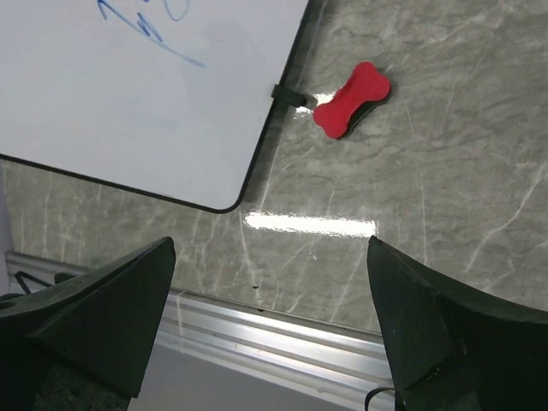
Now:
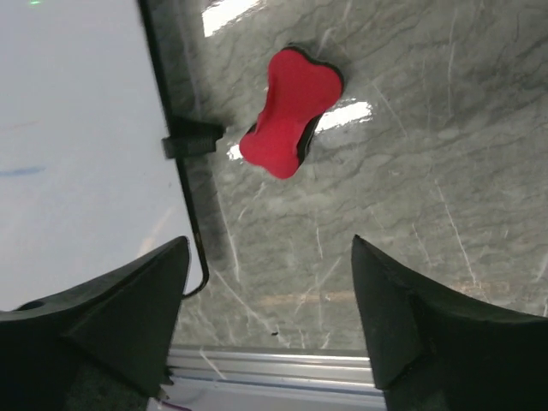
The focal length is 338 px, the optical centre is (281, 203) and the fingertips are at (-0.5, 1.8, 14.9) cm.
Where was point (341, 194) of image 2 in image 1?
[359, 169]
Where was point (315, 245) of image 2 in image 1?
[326, 205]
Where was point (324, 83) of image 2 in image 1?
[381, 85]
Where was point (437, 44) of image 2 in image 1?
[445, 90]
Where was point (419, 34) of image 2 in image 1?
[438, 82]
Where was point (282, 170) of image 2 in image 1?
[335, 132]
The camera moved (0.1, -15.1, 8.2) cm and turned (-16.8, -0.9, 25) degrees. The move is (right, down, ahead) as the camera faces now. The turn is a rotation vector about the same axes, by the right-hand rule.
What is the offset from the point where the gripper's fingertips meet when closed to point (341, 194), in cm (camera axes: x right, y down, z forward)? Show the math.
Match in image 1: (359, 169)
Lens distortion: small
Without the rotation = (359, 169) rotated by (16.8, 0.9, -25) degrees = (325, 30)
Parallax in y = 30 - 194 = -164 px
Pixels from centre = 30 - 203 = -173 px
Depth = (focal length * move down - pixels from centre * move ahead) / parallax = (338 * (-15.1) - (-173) * 8.2) / (-164) = (-5103.8 - (-1418.6)) / (-164) = -3685.2 / (-164) = 22.5 cm
Right of the camera = (x - centre x) * depth / focal length = (341 - 281) * 22.5 / 338 = 4.0 cm
Down from the camera = (y - centre y) * depth / focal length = (194 - 203) * 22.5 / 338 = -0.6 cm
From the fingertips = (right, down, depth) - fingertips = (4.0, -0.6, 22.5) - (-0.5, 1.8, 14.9) = (4.5, -2.4, 7.6) cm
Between the fingers? no
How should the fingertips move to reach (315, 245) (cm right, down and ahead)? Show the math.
Match in image 1: (326, 205)
Lens distortion: small
Without the rotation = (326, 205) rotated by (16.8, 0.9, -25) degrees = (308, 84)
Parallax in y = 84 - 245 = -161 px
Pixels from centre = 84 - 203 = -119 px
Depth = (focal length * move down - pixels from centre * move ahead) / parallax = (338 * (-15.1) - (-119) * 8.2) / (-161) = (-5103.8 - (-975.8)) / (-161) = -4128 / (-161) = 25.6 cm
Right of the camera = (x - centre x) * depth / focal length = (315 - 281) * 25.6 / 338 = 2.6 cm
Down from the camera = (y - centre y) * depth / focal length = (245 - 203) * 25.6 / 338 = 3.2 cm
From the fingertips = (right, down, depth) - fingertips = (2.6, 3.2, 25.6) - (-0.5, 1.8, 14.9) = (3.1, 1.4, 10.7) cm
Between the fingers? no
